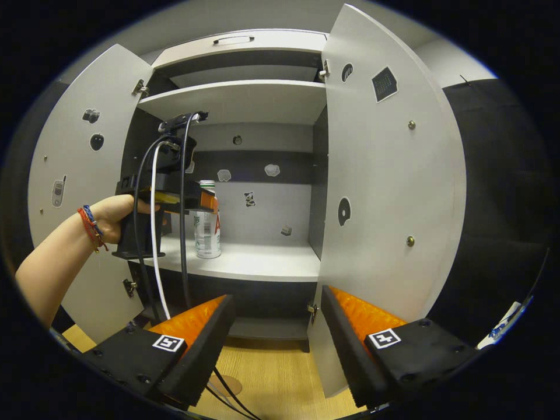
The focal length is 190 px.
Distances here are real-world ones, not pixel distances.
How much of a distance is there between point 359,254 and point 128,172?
531 mm

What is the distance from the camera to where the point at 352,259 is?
0.217 meters

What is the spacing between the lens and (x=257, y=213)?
2.094 ft

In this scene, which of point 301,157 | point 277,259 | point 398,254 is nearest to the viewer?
point 398,254

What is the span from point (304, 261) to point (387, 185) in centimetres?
32.8

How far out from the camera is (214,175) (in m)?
0.620

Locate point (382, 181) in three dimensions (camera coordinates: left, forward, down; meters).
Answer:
(-0.100, 0.159, -0.032)

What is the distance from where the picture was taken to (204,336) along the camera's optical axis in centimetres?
7.3

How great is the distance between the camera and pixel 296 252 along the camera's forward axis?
50.2cm

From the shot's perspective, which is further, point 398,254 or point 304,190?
point 304,190

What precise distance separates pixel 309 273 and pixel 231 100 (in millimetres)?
529

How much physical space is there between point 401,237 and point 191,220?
0.660m

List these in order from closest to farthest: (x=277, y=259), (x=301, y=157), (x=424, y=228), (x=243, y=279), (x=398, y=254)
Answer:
(x=424, y=228) < (x=398, y=254) < (x=243, y=279) < (x=277, y=259) < (x=301, y=157)

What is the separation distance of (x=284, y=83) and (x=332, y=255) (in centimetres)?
42.1

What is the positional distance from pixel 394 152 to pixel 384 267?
0.388ft

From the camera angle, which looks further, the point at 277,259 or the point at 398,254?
the point at 277,259

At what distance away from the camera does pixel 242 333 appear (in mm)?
356

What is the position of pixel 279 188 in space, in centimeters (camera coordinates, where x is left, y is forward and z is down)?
(0.3, 63.2, -8.3)

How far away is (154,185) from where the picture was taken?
0.634 feet

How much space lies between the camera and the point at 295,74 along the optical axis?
0.468 m

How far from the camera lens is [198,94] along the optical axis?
35.7 centimetres

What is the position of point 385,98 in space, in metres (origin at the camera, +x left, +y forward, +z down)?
(-0.106, 0.130, -0.127)

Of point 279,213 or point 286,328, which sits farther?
point 279,213
